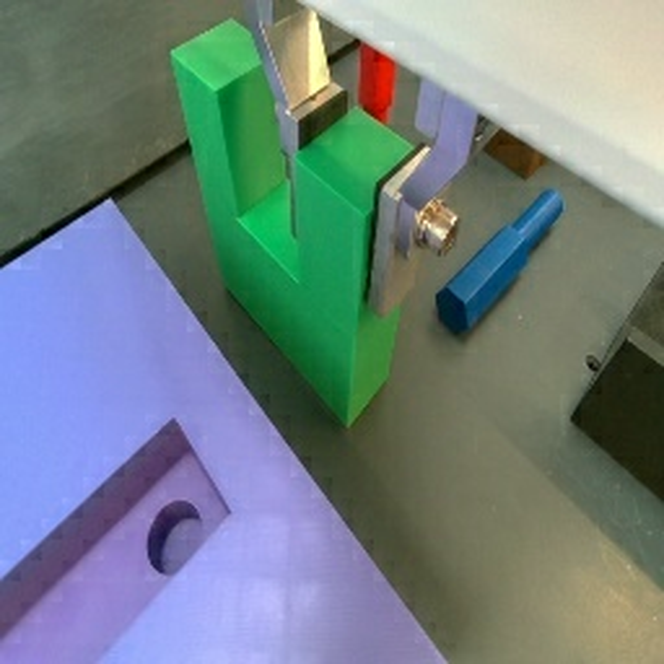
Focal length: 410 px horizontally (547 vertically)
Q1. I'm wondering how far the blue peg at <499, 260> is from pixel <556, 408>.
A1. about 2.5 inches

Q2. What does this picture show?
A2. A robot gripper holds a green U-shaped block over a grey surface, with a blue peg lying nearby and a purple-blue board with a recessed slot in the foreground.

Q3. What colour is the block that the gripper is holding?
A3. Bright green.

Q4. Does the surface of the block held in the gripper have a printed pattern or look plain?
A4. It looks plain, with no printed pattern on it.

Q5. farther from camera: the blue peg at <499, 260> or pixel <37, 636>?
A5. the blue peg at <499, 260>

Q6. Given pixel <392, 255> and pixel <475, 558>, return the one closer to the camera.
A6. pixel <392, 255>

